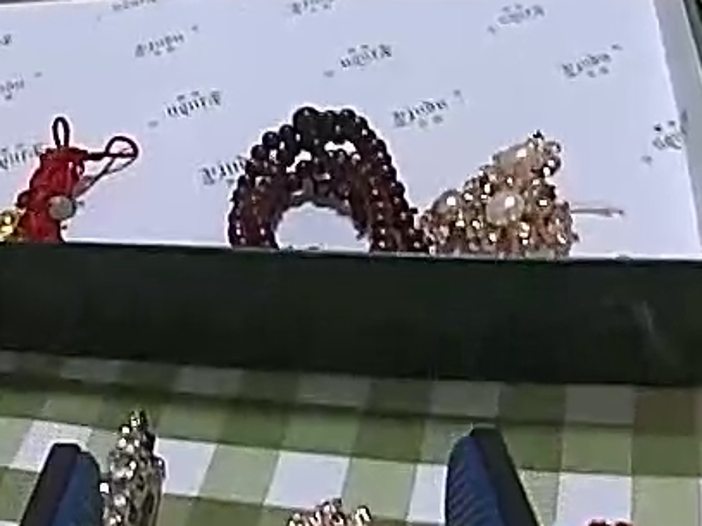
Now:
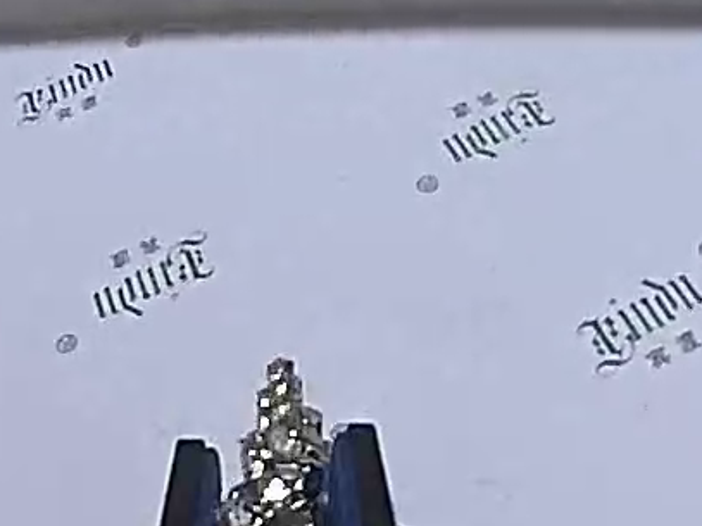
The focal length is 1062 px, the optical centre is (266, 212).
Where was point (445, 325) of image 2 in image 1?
[500, 67]
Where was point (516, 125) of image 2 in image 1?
[531, 14]
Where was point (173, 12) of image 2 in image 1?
out of view
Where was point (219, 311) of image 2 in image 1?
[399, 65]
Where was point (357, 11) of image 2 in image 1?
out of view
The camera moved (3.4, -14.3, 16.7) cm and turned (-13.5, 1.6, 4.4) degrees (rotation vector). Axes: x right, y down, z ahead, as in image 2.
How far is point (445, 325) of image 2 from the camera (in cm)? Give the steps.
In image 1: (500, 67)
Lens distortion: small
With the camera's turn undone = (500, 67) rotated by (13.5, -1.6, -4.4) degrees = (461, -218)
Parallax in y = -218 - 325 = -543 px
Pixels from centre = -218 - 212 = -430 px
Depth = (focal length · move down - pixels from centre · move ahead) / parallax = (1062 · (-14.3) - (-430) · 16.7) / (-543) = (-15186.6 - (-7181)) / (-543) = -8005.6 / (-543) = 14.7 cm
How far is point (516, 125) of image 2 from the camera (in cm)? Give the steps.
In image 1: (531, 14)
Lens distortion: too large to triangulate
Estimated depth ≈ 16.6 cm
